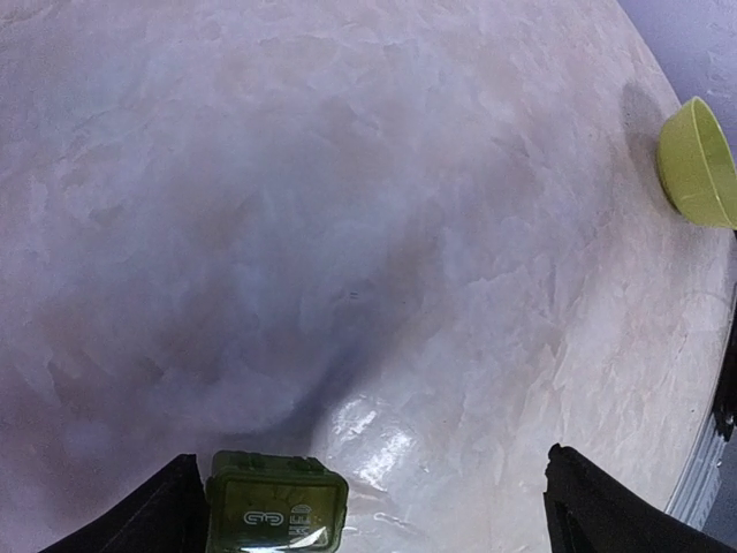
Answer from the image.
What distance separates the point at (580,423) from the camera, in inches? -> It's 8 in away.
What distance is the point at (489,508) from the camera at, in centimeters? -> About 16 cm from the camera.
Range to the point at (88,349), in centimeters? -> 11 cm or so.
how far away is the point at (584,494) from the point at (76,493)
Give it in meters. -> 0.15 m or so.
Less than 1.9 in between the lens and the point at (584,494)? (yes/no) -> no
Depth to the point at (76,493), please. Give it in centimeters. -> Looks like 10 cm.
